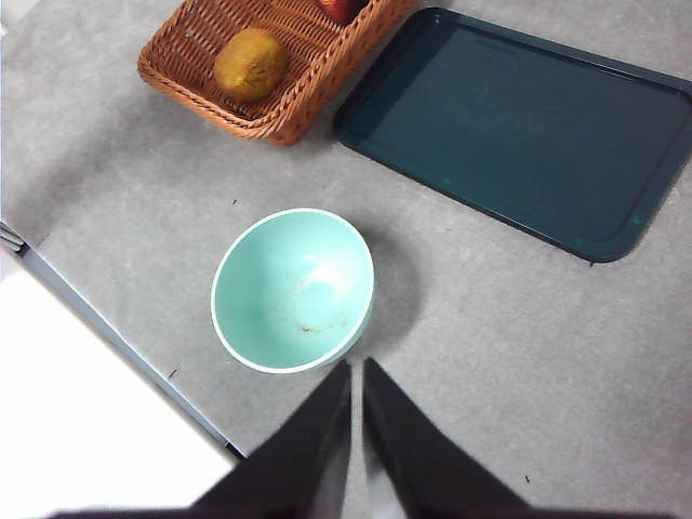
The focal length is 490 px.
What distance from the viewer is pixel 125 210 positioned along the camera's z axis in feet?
1.575

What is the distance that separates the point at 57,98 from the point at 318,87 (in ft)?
1.208

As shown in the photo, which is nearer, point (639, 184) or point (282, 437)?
point (282, 437)

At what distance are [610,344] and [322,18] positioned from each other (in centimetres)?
40.1

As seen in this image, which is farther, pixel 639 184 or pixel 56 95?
pixel 56 95

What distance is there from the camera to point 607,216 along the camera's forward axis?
34.9 centimetres

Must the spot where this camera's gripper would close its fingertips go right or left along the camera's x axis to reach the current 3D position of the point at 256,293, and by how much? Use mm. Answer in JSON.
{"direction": "left", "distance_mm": 77}

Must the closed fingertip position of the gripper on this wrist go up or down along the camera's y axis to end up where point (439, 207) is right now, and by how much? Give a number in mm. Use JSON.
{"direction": "up", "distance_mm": 71}

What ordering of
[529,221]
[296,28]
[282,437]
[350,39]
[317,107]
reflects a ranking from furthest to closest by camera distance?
[296,28]
[317,107]
[350,39]
[529,221]
[282,437]

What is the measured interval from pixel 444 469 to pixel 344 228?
28.5 cm

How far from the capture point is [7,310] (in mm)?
470

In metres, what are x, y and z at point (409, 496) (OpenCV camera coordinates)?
(0.008, 0.033, 0.068)

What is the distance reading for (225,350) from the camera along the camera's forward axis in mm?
395

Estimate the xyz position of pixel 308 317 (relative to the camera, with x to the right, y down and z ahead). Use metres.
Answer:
(-0.036, 0.047, 0.385)

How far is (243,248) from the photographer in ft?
1.202

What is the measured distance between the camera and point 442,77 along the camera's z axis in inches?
17.18

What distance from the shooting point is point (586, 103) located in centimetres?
38.8

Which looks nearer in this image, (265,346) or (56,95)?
(265,346)

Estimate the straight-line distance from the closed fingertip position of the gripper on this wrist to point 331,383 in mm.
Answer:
18

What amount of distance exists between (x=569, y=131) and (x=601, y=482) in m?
0.251

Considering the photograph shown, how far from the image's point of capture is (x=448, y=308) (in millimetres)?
358

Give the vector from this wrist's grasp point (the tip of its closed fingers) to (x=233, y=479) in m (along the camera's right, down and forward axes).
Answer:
(-0.019, 0.003, -0.050)

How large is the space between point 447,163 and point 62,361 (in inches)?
14.73

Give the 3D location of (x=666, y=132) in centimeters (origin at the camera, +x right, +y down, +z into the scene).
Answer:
(23.0, -9.3, 36.1)

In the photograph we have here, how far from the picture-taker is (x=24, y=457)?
40.3 centimetres

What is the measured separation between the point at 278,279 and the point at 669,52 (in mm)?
362

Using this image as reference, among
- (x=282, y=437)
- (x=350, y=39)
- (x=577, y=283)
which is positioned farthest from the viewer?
(x=350, y=39)
